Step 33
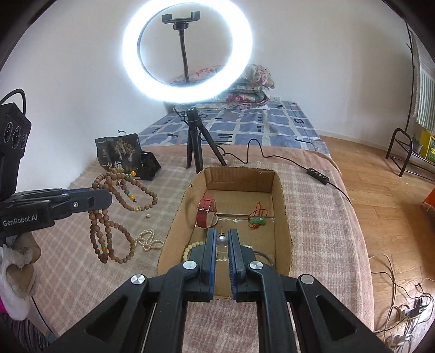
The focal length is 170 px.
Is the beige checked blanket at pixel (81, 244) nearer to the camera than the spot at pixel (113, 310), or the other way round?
The spot at pixel (113, 310).
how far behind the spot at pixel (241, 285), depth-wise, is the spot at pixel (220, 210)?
~28cm.
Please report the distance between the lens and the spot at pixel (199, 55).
~119cm.
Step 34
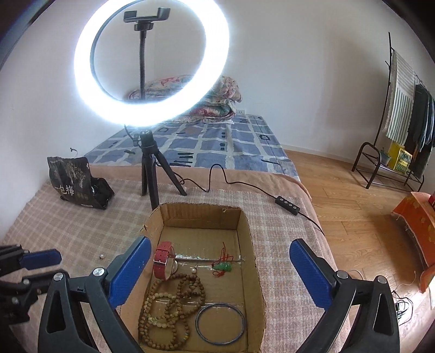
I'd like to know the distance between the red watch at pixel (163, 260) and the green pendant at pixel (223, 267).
~11cm.
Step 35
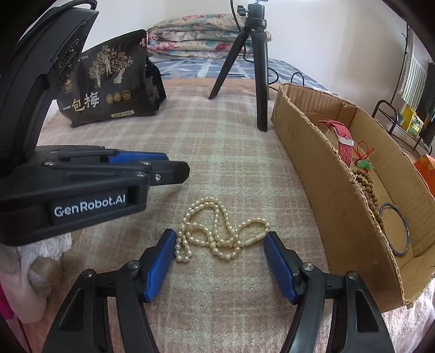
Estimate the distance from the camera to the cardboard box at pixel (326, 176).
~10cm.
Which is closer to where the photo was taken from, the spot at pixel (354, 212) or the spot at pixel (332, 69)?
The spot at pixel (354, 212).
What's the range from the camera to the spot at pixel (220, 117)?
~23cm.
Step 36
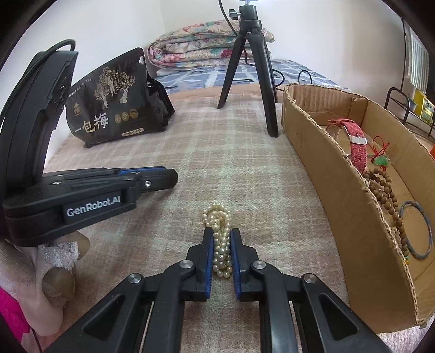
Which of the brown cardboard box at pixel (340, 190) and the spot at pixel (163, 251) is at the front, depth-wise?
The brown cardboard box at pixel (340, 190).
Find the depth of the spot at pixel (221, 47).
~71cm.
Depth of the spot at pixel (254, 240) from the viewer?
~12cm.
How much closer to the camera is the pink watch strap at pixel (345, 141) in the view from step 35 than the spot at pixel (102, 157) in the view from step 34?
50cm.
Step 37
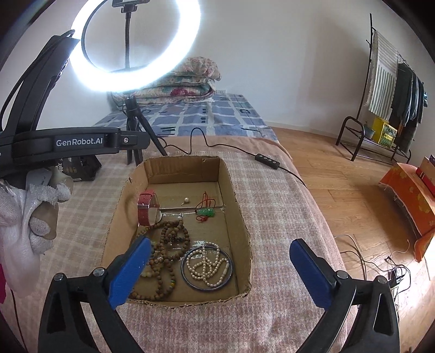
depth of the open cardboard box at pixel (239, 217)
~22cm.
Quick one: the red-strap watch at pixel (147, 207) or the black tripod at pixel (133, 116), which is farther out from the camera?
The black tripod.
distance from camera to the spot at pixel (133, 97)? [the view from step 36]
~21cm.
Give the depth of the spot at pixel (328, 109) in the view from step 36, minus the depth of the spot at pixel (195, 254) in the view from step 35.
8cm.
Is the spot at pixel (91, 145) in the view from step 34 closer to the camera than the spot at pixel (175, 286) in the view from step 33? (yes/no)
No.
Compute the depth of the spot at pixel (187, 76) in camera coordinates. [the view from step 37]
~87cm.
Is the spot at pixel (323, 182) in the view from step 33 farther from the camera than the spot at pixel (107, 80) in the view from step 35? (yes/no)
Yes.
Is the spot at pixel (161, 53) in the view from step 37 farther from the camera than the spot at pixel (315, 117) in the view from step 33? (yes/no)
No.
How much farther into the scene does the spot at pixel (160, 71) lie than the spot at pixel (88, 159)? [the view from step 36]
~57cm.
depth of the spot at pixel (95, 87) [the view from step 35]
~19cm.
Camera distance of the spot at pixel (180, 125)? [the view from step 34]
~98cm.
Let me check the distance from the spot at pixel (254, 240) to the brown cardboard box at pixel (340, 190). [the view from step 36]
~7cm.
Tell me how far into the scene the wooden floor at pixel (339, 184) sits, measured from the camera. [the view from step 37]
~94cm.
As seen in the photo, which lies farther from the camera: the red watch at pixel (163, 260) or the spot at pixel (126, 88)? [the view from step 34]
The spot at pixel (126, 88).
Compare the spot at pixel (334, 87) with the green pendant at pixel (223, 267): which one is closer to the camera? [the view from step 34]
The green pendant at pixel (223, 267).
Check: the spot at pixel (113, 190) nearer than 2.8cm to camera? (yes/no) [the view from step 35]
No.
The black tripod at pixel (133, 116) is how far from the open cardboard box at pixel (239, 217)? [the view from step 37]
~29cm.
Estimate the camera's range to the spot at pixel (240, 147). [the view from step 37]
~49cm.
